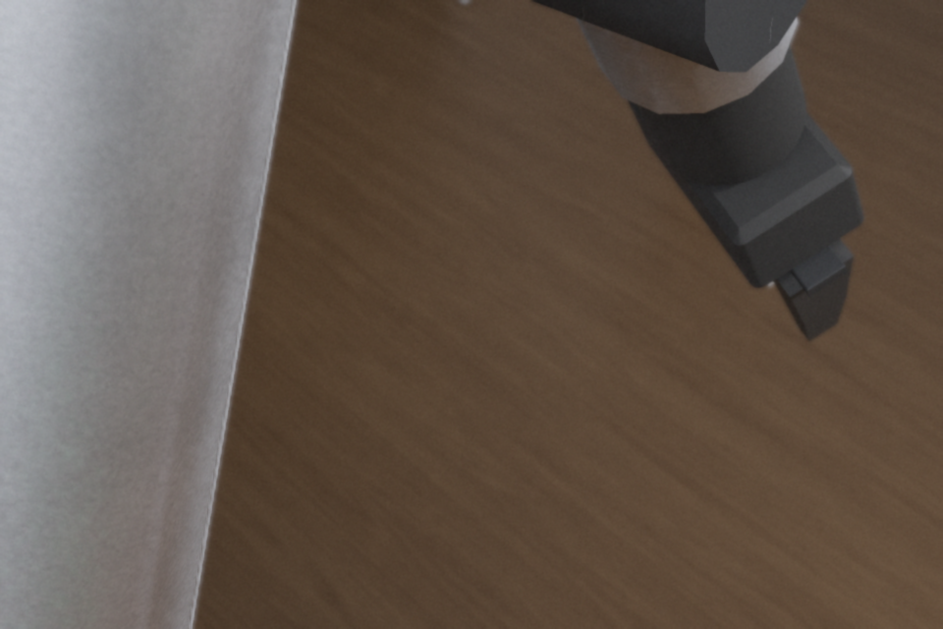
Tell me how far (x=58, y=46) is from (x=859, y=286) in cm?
202.5

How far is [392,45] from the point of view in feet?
8.574

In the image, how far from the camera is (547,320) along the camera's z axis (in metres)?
2.044

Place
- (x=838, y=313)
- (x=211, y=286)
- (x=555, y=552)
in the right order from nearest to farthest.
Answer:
(x=211, y=286) < (x=838, y=313) < (x=555, y=552)

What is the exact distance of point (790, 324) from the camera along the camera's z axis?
205.3 cm

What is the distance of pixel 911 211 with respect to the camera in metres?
2.270

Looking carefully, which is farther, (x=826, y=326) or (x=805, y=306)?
(x=826, y=326)

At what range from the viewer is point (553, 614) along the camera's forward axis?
165.2cm

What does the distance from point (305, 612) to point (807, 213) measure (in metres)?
1.257

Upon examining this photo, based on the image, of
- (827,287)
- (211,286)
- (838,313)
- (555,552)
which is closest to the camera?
(211,286)

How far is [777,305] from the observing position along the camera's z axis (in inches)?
82.11

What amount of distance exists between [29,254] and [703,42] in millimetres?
198

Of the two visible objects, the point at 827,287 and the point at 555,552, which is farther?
the point at 555,552

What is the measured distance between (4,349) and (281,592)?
149.2 cm

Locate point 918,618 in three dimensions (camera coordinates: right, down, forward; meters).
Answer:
(0.507, 0.344, 1.663)

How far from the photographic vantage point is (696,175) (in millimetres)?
477

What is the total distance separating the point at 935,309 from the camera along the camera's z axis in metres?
2.089

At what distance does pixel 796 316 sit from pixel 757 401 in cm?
138.8

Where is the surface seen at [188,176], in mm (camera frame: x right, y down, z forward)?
(-41, -20, 211)

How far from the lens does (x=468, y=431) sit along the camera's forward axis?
187.1 centimetres

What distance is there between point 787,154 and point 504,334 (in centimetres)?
154.8

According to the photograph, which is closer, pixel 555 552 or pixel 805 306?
pixel 805 306

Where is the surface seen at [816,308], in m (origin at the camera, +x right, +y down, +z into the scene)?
(0.127, -0.002, 0.541)
